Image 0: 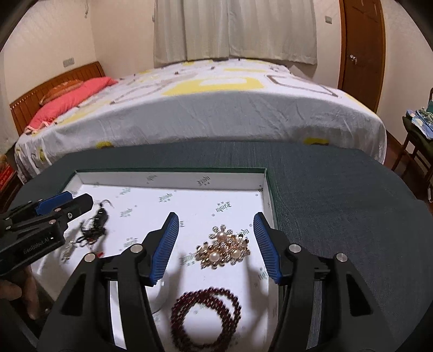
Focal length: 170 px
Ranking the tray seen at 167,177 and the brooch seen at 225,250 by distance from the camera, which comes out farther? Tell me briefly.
The tray is further.

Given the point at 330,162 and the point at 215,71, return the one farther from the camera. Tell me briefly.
Farther: the point at 215,71

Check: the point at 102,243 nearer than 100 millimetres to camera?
Nope

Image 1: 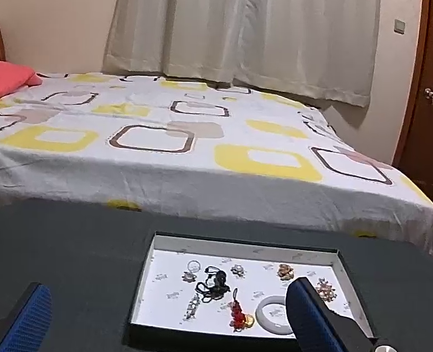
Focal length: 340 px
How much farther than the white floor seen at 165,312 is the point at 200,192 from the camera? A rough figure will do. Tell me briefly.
It's 307 millimetres deeper.

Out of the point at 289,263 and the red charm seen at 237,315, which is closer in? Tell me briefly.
Pretty sure it's the red charm seen at 237,315.

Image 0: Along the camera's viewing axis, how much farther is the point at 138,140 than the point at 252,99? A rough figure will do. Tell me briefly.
Something like 72 millimetres.

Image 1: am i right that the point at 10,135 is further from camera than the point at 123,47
Nope

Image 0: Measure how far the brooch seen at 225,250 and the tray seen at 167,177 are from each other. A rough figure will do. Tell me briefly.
roughly 119 millimetres

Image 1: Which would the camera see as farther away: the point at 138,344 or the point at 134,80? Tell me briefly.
The point at 134,80 is the more distant one.

